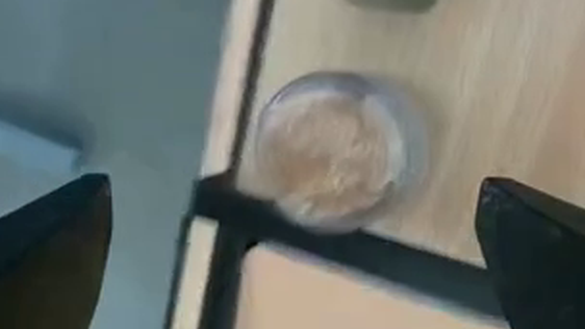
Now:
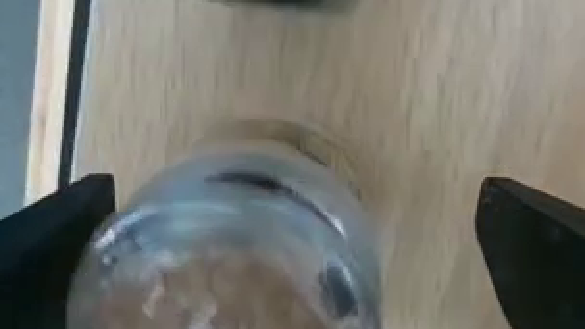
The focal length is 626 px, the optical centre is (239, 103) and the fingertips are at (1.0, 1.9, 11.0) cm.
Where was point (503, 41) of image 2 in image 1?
[524, 37]
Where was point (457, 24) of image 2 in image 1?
[495, 24]
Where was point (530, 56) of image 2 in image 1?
[539, 47]
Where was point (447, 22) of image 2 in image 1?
[489, 22]
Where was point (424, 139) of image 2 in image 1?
[469, 100]
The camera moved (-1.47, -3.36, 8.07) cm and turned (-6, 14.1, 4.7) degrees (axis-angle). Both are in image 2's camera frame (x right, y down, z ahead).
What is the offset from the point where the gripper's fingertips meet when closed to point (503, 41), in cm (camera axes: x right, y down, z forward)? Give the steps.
Match in image 1: (524, 37)
Lens distortion: small
With the camera's turn undone = (524, 37) rotated by (6, -14.1, -4.7) degrees = (349, -39)
Parallax in x = 349 - 503 = -154 px
Pixels from centre = 349 - 239 = 110 px
Depth = (focal length × move right - pixels from centre × move ahead) / parallax = (626 × (-1.47) - 110 × 8.07) / (-154) = (-920.22 - 887.7) / (-154) = -1807.92 / (-154) = 11.7 cm
Right of the camera = (x - centre x) × depth / focal length = (503 - 239) × 11.7 / 626 = 4.9 cm
Down from the camera = (y - centre y) × depth / focal length = (41 - 103) × 11.7 / 626 = -1.2 cm
From the fingertips = (right, down, depth) - fingertips = (4.9, -1.2, 11.7) - (1.0, 1.9, 11.0) = (3.9, -3.1, 0.7) cm
Between the fingers? no
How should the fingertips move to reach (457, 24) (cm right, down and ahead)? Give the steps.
Match in image 1: (495, 24)
Lens distortion: small
With the camera's turn undone = (495, 24) rotated by (6, -14.1, -4.7) degrees = (322, -50)
Parallax in x = 322 - 457 = -135 px
Pixels from centre = 322 - 239 = 83 px
Depth = (focal length × move right - pixels from centre × move ahead) / parallax = (626 × (-1.47) - 83 × 8.07) / (-135) = (-920.22 - 669.81) / (-135) = -1590.03 / (-135) = 11.8 cm
Right of the camera = (x - centre x) × depth / focal length = (457 - 239) × 11.8 / 626 = 4.1 cm
Down from the camera = (y - centre y) × depth / focal length = (24 - 103) × 11.8 / 626 = -1.5 cm
From the fingertips = (right, down, depth) - fingertips = (4.1, -1.5, 11.8) - (1.0, 1.9, 11.0) = (3.1, -3.4, 0.8) cm
Between the fingers? no
